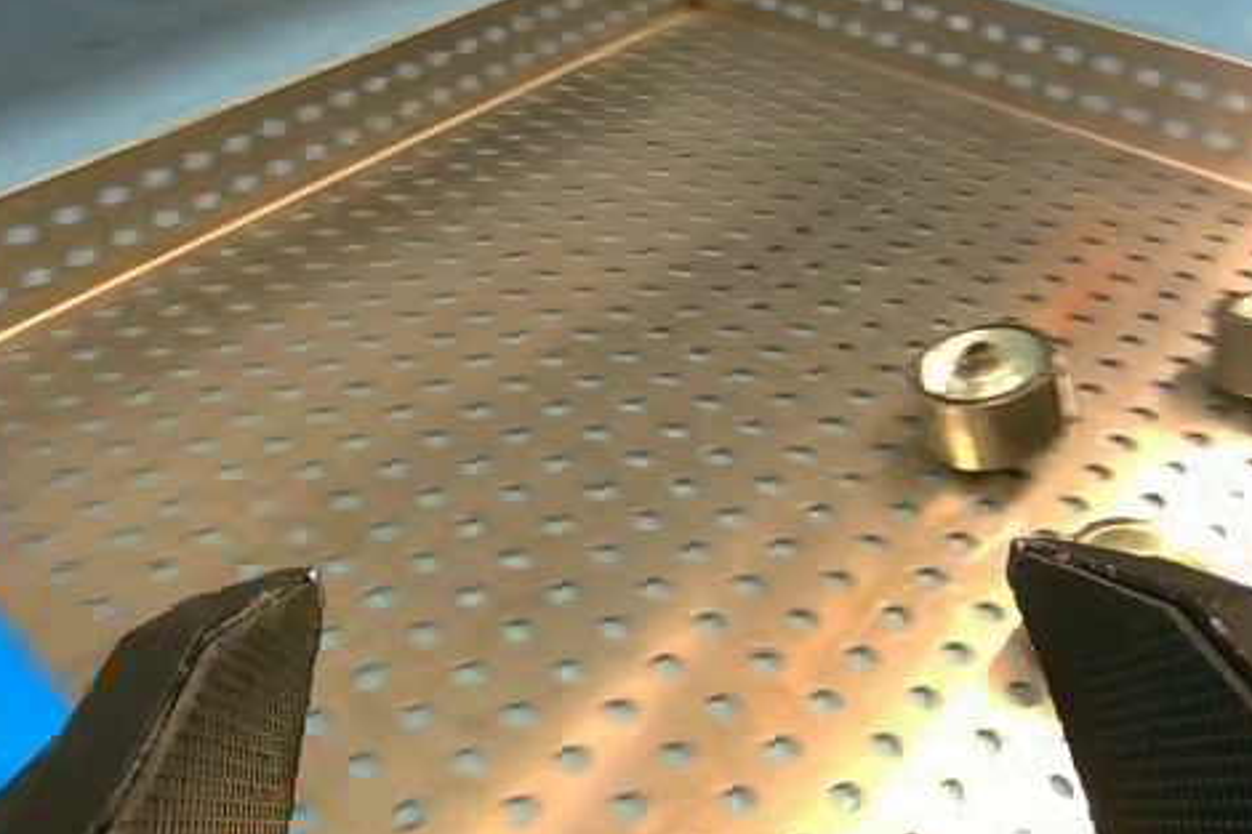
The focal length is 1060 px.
Is the strip of image to the left of the metal roller narrower than the strip to its right?
Answer:
no
Which half of the photo would you search to find the metal roller, left or right?
Answer:
right
